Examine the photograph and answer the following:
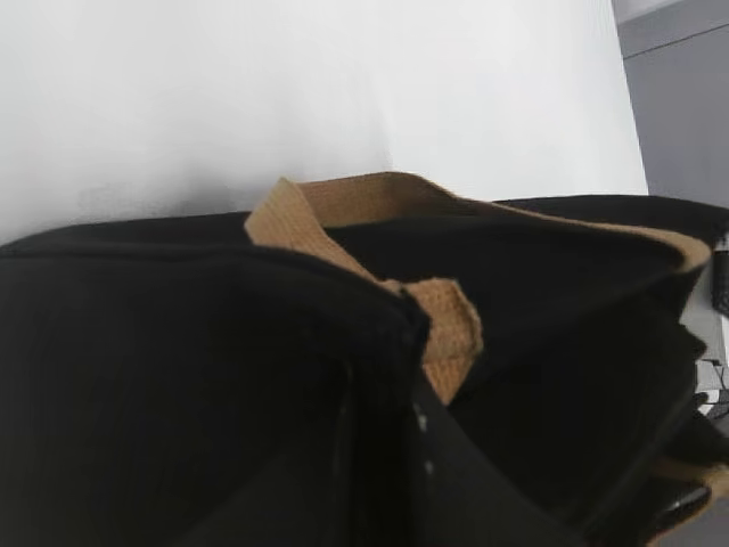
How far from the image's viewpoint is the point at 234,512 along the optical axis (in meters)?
0.069

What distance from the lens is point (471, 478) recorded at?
0.075 metres

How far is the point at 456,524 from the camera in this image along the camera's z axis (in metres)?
0.065

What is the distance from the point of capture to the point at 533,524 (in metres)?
0.066

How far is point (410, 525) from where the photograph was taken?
0.066m

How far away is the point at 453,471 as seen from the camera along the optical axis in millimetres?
77
